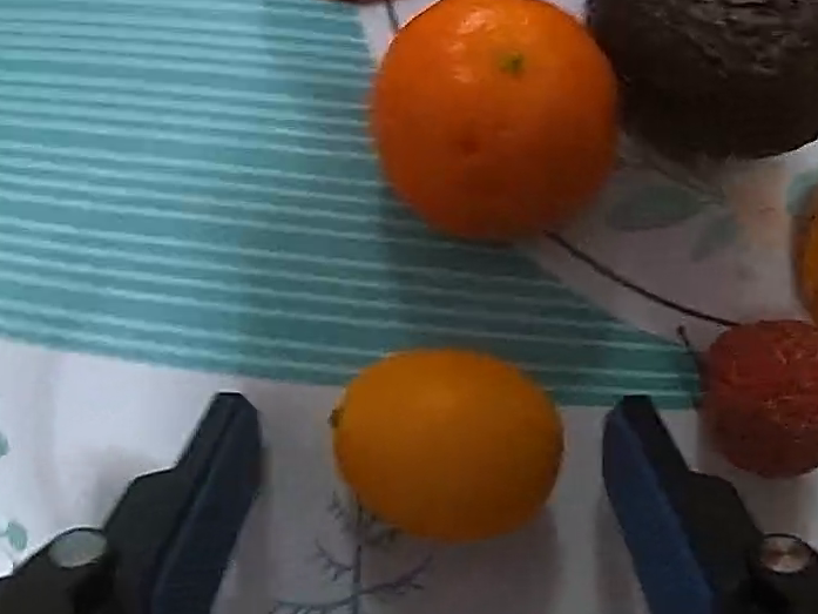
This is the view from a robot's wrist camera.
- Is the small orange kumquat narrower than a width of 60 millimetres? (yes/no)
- yes
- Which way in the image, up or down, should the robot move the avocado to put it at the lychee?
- down
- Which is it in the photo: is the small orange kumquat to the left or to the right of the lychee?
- left
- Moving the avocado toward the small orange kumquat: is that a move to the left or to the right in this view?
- left
